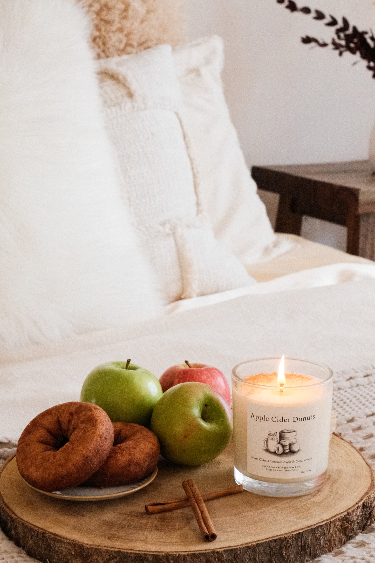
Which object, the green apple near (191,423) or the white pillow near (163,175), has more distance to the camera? In this photo, of the green apple near (191,423) and the white pillow near (163,175), the more distant one is the white pillow.
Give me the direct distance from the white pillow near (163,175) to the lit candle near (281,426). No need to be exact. A string stretched from the white pillow near (163,175) to the lit candle near (281,426) would measure 75 cm.
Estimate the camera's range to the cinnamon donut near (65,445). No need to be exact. Measured from the camera, the cinnamon donut near (65,445) is 71 cm away.
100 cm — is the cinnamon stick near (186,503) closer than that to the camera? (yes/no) Yes.
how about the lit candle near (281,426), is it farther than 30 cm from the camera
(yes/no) Yes.
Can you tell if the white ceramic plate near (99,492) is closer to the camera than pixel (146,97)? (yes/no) Yes.
